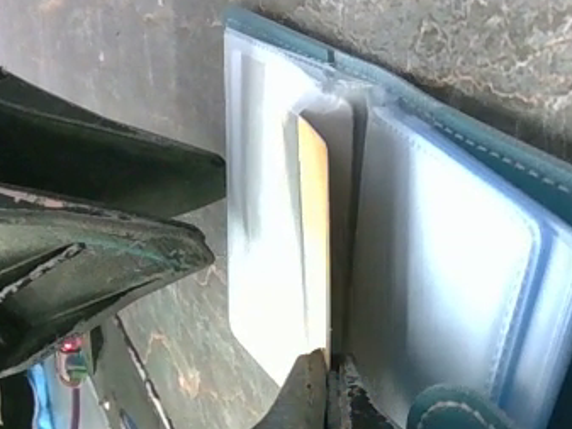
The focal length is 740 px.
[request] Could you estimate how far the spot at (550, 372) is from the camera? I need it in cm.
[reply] 9.9 centimetres.
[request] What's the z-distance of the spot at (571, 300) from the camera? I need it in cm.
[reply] 9.7 centimetres.
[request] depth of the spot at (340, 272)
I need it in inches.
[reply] 5.8 inches.
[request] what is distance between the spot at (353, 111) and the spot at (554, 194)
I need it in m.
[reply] 0.049 metres.
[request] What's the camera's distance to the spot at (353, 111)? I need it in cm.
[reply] 14.6 centimetres.
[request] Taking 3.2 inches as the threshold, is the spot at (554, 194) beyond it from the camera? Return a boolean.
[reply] True
